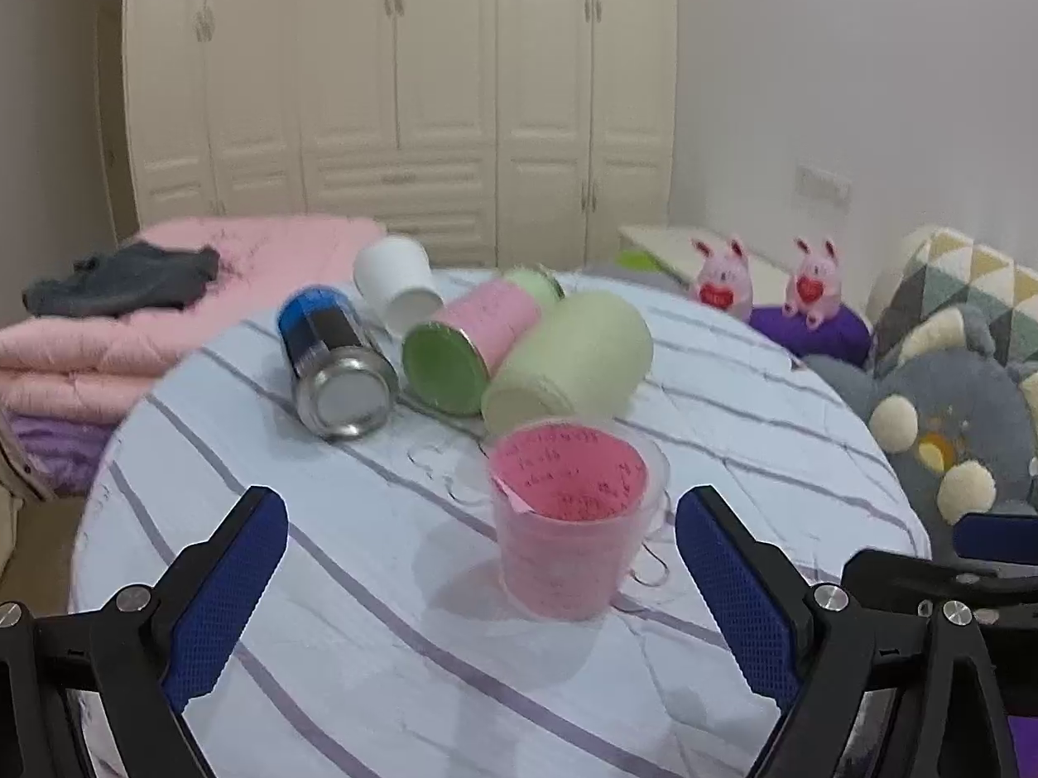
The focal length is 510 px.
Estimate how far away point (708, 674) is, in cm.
15.8
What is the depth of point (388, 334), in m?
0.43
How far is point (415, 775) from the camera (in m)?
0.13
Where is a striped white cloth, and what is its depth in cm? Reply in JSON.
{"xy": [390, 721], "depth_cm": 14.8}
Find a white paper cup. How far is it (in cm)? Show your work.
Pixel: (395, 280)
Endpoints: (366, 303), (428, 262)
Size in pixels = √((428 − 366)² + (303 − 262)²) = 74 px
Physical size ≈ 6.4 cm
Distance = focal length × physical size / size in pixels = 510 × 6.4 / 74 = 44.1 cm
